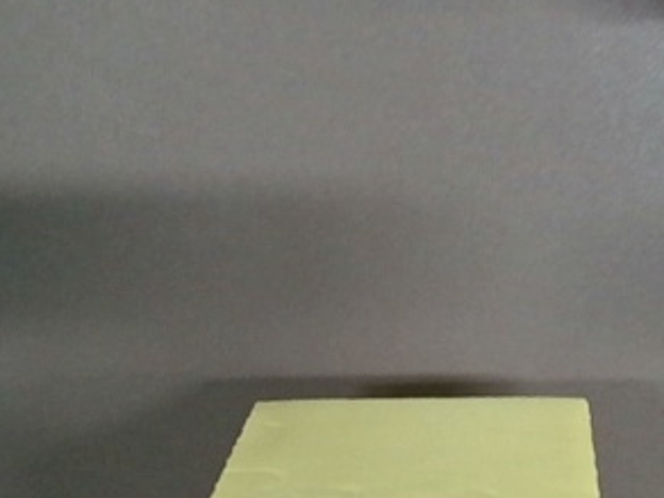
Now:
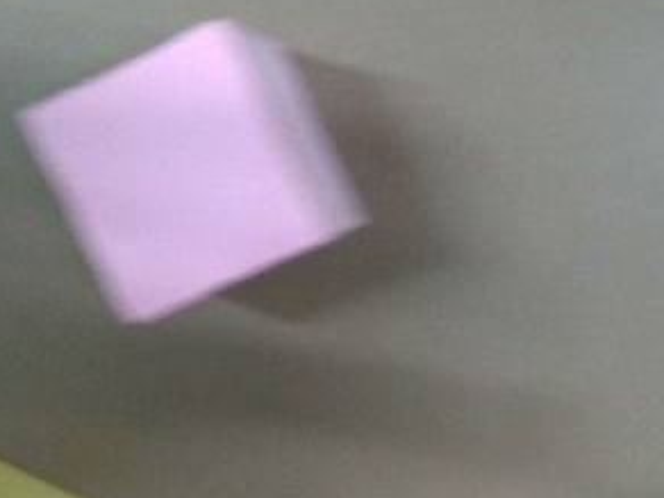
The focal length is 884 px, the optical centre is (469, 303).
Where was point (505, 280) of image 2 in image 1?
out of view
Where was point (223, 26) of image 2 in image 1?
out of view
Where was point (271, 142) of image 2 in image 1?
out of view
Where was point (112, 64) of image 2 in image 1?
out of view
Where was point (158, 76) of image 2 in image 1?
out of view
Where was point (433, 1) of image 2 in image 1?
out of view
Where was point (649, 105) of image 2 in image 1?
out of view
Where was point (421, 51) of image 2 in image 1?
out of view
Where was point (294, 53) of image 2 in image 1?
out of view
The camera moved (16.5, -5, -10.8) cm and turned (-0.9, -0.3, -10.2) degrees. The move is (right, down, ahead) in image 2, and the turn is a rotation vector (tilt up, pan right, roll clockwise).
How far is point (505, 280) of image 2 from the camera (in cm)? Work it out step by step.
In image 1: out of view, so can't triangulate
Depth ≈ 29.2 cm
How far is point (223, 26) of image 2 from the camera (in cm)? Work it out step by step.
In image 1: out of view, so can't triangulate
Depth ≈ 22.5 cm
